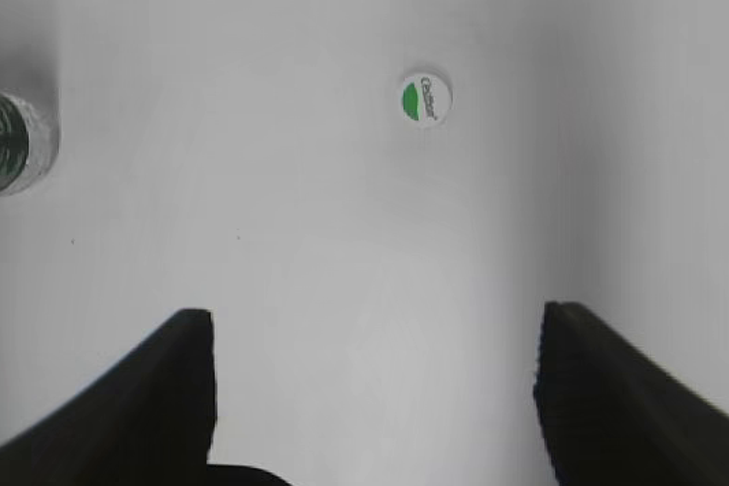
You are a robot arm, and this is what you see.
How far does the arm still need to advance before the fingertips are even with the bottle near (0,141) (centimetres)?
23.2 cm forward.
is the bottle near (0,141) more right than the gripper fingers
No
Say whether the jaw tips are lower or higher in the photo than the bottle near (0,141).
Lower.
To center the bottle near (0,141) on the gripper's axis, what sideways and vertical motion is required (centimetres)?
18.6 cm left; 3.4 cm down.
